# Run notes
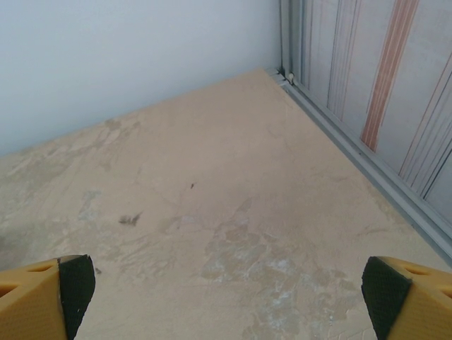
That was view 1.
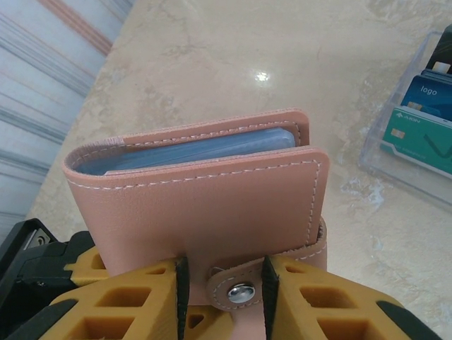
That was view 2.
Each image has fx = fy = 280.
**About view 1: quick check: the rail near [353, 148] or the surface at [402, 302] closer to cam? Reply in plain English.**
Comparing how far the rail near [353, 148] and the surface at [402, 302] are from the camera, the nearer is the surface at [402, 302].

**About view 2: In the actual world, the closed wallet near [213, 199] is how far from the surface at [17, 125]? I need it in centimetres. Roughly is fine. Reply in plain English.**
Taking depth into account, the closed wallet near [213, 199] and the surface at [17, 125] are 60 centimetres apart.

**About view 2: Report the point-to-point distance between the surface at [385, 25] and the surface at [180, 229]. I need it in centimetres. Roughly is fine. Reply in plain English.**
The distance of the surface at [385, 25] from the surface at [180, 229] is about 37 centimetres.

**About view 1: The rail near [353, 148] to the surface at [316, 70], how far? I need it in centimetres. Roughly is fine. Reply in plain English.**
In the real scene, the rail near [353, 148] and the surface at [316, 70] are separated by 19 centimetres, point to point.

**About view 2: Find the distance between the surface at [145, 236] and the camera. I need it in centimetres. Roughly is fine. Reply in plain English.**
The surface at [145, 236] sits 8 centimetres from the camera.

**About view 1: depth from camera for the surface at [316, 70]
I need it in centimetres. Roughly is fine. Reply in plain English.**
The surface at [316, 70] has a depth from the camera of 52 centimetres.

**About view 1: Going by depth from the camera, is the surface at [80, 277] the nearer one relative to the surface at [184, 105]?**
yes

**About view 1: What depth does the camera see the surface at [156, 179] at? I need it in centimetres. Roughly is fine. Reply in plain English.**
Measured from the camera, the surface at [156, 179] is 43 centimetres away.

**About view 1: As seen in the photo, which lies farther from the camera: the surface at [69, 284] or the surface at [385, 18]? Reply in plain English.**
Given the surface at [69, 284] and the surface at [385, 18], the farther one from the lens is the surface at [385, 18].

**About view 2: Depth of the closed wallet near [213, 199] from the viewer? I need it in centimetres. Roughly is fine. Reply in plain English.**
Seen from the camera, the closed wallet near [213, 199] lies at a depth of 7 centimetres.

